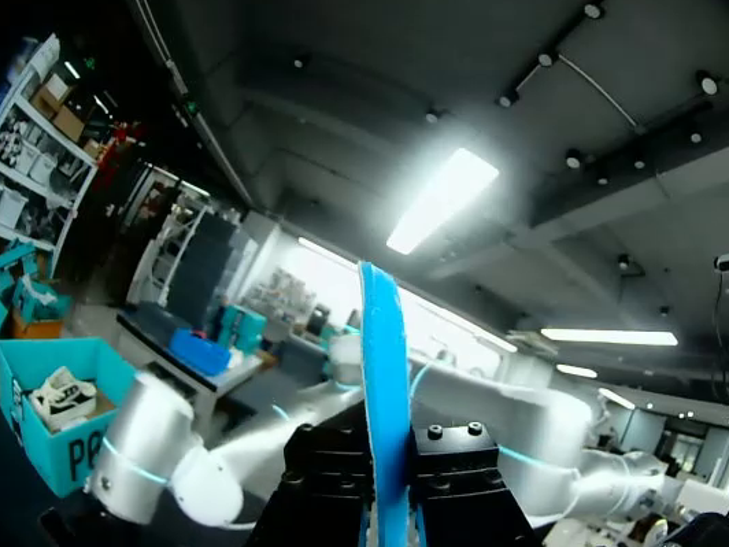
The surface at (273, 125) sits 342 centimeters from the camera.
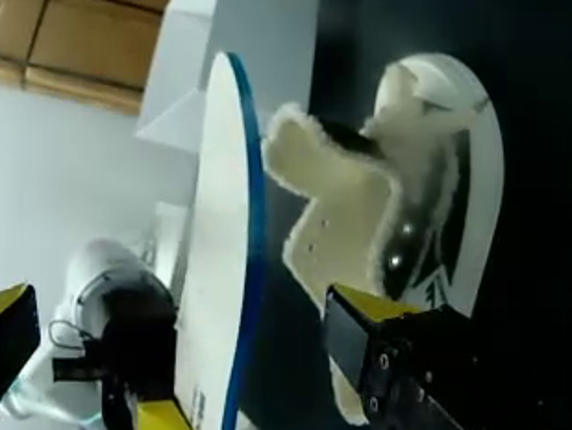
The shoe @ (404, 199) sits 20 centimeters from the camera.
